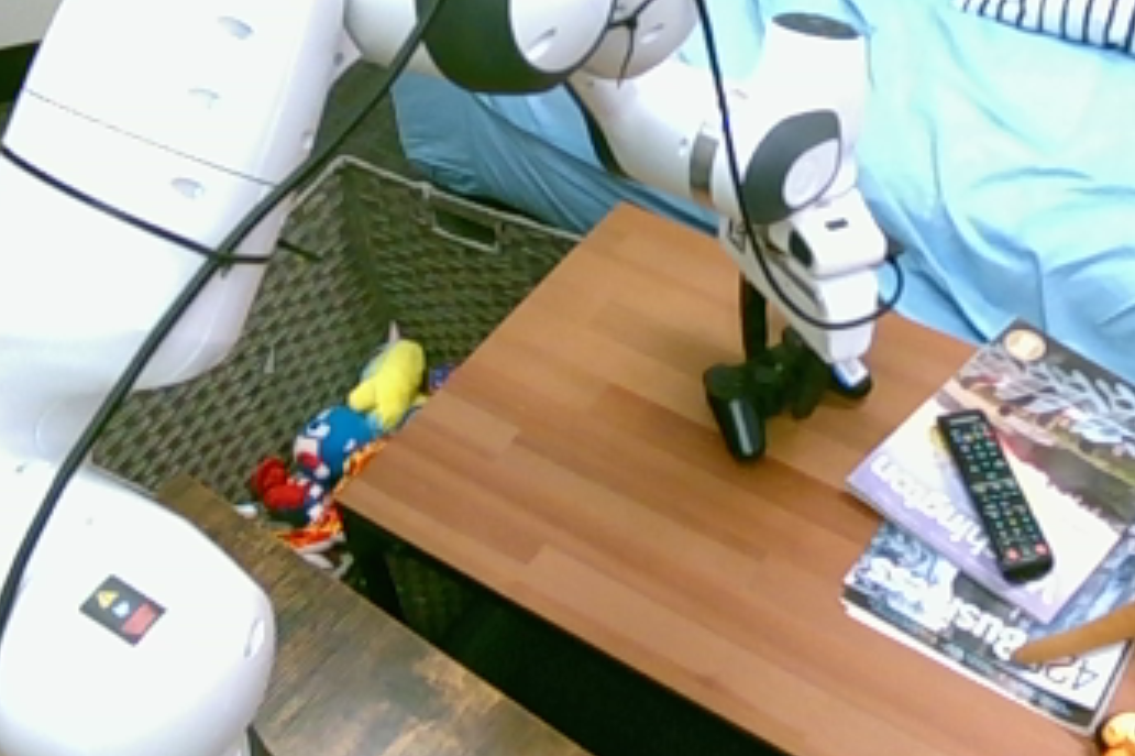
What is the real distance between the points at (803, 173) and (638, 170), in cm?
12.8
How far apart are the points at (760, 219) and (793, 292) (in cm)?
16.1
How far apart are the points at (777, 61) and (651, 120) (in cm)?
10.2
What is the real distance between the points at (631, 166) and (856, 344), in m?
0.236
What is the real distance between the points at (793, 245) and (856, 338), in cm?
9.1
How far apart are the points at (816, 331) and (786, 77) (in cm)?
22.5
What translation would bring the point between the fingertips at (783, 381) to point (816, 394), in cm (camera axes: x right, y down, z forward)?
2.5, 1.0, -4.8
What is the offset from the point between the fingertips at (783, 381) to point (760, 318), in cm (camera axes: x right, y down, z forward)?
-2.1, -5.7, -0.1
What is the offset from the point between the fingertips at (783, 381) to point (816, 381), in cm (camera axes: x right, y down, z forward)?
2.4, -0.2, -6.3
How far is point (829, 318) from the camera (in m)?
1.068
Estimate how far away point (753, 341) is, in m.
1.237
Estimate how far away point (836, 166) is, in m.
1.000
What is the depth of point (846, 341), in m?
1.079
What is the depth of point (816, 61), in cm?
98.6
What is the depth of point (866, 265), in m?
1.070
